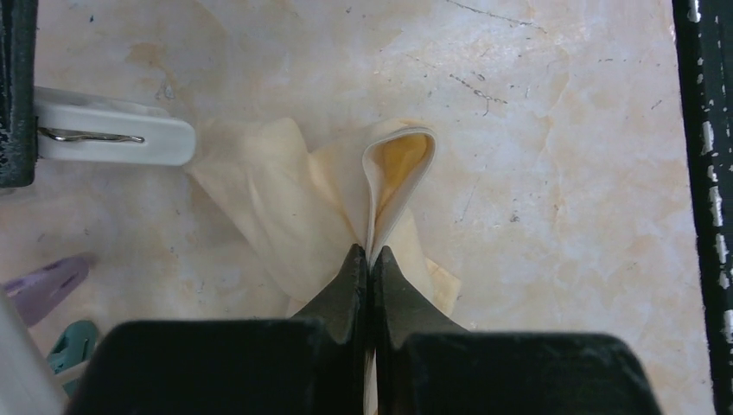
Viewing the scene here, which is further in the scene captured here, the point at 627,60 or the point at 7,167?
the point at 627,60

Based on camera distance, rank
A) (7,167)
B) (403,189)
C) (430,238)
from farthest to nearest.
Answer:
(430,238)
(403,189)
(7,167)

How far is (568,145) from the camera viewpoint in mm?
187

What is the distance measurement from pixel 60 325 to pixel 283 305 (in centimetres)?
14.3

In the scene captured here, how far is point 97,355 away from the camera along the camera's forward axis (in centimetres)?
3.5

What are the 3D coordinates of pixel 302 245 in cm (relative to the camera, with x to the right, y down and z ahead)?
(-3.5, 1.9, 18.4)

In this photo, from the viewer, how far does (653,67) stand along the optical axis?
7.10 inches

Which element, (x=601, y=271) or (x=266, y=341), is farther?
(x=601, y=271)

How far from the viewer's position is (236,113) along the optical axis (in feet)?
0.674

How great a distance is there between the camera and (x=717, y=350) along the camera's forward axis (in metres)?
0.184

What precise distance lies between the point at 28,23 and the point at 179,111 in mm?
140

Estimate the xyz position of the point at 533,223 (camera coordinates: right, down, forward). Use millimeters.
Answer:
(82, 8, 191)

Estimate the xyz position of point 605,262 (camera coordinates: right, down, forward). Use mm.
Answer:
(118, 28, 188)

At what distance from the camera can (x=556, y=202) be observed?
0.189 meters

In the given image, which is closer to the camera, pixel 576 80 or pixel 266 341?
pixel 266 341

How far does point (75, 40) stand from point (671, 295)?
35.3 cm

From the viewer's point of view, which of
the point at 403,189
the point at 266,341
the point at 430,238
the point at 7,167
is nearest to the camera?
the point at 266,341

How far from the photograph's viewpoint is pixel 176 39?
0.207 m

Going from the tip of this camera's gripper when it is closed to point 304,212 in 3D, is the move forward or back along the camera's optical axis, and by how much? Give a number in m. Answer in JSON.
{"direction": "forward", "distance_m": 0.035}

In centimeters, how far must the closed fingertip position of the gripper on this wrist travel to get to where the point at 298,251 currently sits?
5.1

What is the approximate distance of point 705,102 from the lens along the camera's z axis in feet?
0.583

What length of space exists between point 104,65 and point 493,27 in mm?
218

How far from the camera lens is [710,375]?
0.606 feet

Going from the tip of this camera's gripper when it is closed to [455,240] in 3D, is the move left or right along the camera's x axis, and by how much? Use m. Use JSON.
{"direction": "right", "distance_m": 0.043}

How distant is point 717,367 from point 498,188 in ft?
0.457

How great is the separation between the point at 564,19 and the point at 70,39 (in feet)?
0.897

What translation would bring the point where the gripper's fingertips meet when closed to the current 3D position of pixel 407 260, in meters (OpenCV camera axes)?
(0.017, 0.007, 0.035)
